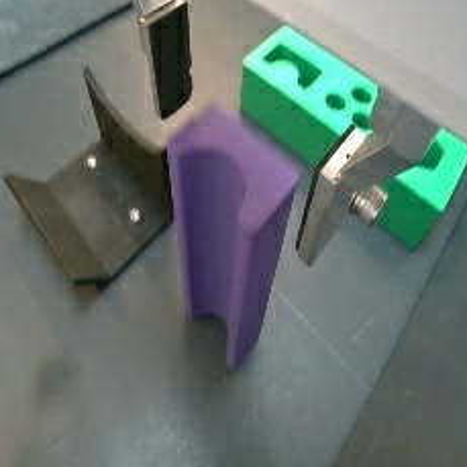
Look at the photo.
Taking its longest dimension, the purple block at (233,192) measures about 144 millimeters.
The range from the camera to the purple block at (233,192) is 167 millimeters.
